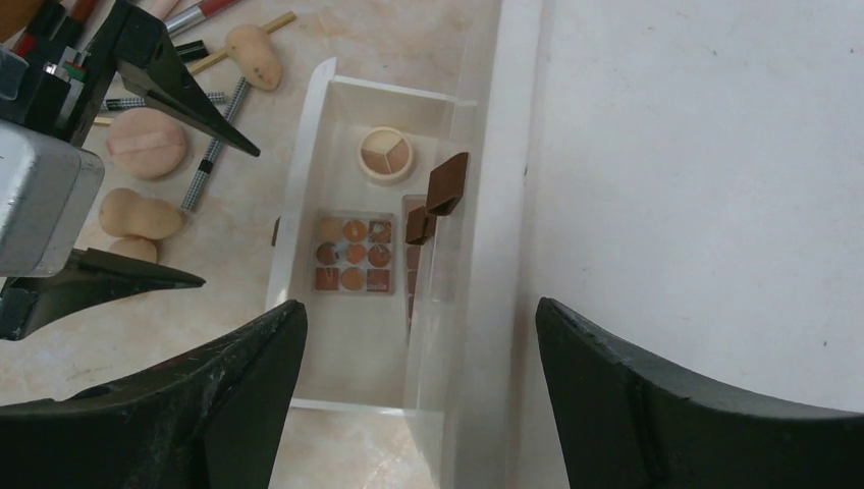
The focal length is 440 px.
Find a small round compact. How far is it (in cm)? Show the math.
Position in the image: (385, 153)
Endpoints: (380, 128), (389, 184)
Size in the image = sqrt((389 - 380)^2 + (184 - 128)^2) = 57 px
Physical size ≈ 5.2 cm
Distance from the camera = focal length * physical size / size in the image = 440 * 5.2 / 57 = 40.1 cm
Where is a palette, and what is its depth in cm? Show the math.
Position in the image: (352, 247)
Endpoints: (352, 294), (354, 212)
Size in the image = sqrt((354 - 352)^2 + (294 - 212)^2) = 82 px
Physical size ≈ 6.9 cm
Distance from the camera = focal length * physical size / size in the image = 440 * 6.9 / 82 = 37.0 cm
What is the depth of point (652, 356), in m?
0.096
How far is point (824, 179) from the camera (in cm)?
18.1
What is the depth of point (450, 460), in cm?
13.4
